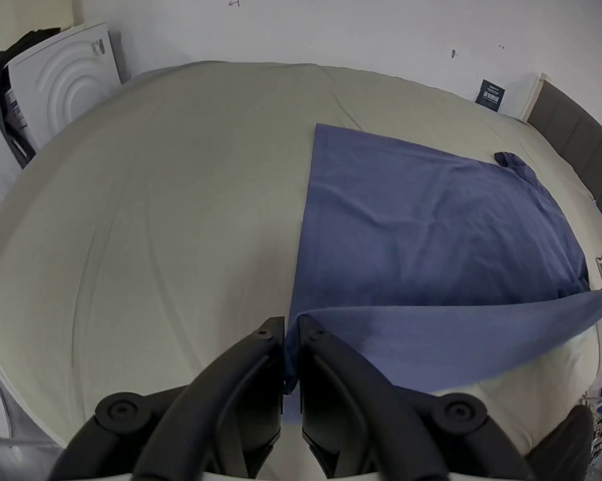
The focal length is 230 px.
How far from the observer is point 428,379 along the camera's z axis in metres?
0.141

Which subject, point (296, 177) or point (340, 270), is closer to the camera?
point (340, 270)

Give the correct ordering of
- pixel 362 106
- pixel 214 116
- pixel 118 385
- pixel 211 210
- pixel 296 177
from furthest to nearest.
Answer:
pixel 362 106, pixel 214 116, pixel 296 177, pixel 211 210, pixel 118 385

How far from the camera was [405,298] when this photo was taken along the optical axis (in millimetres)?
219

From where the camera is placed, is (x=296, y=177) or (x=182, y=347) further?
(x=296, y=177)

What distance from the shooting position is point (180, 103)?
0.434 m

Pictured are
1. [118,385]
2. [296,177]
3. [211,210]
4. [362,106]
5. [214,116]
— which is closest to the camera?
[118,385]

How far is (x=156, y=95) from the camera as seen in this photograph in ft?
1.556

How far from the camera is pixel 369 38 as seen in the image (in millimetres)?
669

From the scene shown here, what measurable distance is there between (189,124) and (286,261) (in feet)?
1.145

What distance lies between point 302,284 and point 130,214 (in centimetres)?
24.0

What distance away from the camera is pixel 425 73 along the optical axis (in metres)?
0.757

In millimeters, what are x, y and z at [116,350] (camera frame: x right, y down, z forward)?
(-179, 114, 162)

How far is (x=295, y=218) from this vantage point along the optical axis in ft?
0.870

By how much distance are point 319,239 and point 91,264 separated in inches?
11.09

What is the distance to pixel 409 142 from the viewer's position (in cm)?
38.5

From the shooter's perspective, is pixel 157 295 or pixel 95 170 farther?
pixel 95 170

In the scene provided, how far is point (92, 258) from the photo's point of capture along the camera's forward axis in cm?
20.8

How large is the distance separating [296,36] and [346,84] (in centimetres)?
41.4

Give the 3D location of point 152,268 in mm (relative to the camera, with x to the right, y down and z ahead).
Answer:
(-160, 33, 214)

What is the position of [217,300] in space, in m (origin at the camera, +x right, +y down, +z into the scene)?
(-0.078, 0.058, 0.206)

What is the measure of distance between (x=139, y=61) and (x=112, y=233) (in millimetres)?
1137

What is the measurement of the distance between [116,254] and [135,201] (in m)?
0.085
